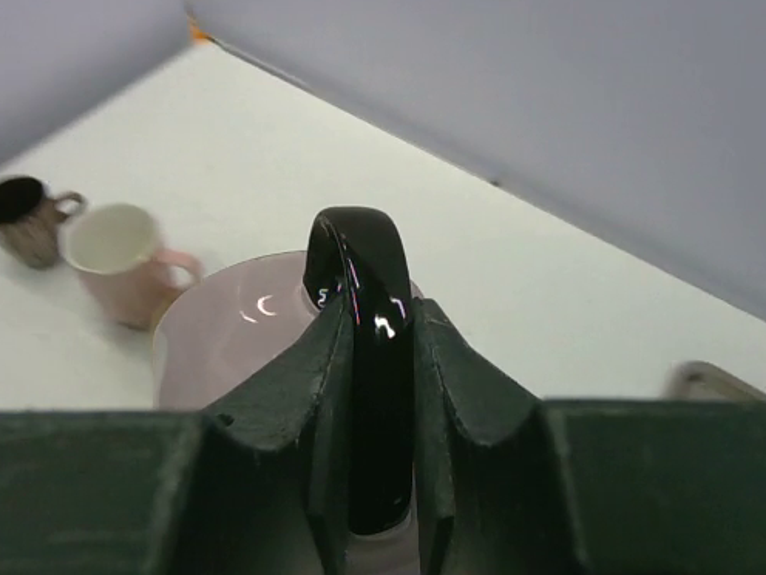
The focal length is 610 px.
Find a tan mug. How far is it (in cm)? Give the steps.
Location: (110, 252)
Endpoints: (91, 294), (160, 229)
Apparent size = √((160 − 91)² + (294 − 229)²) = 95 px
Physical size ≈ 8.2 cm
Depth = focal length × physical size / apparent size = 610 × 8.2 / 95 = 52.7 cm
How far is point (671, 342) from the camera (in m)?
0.64
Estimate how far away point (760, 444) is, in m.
0.03
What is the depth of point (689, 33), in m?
0.54
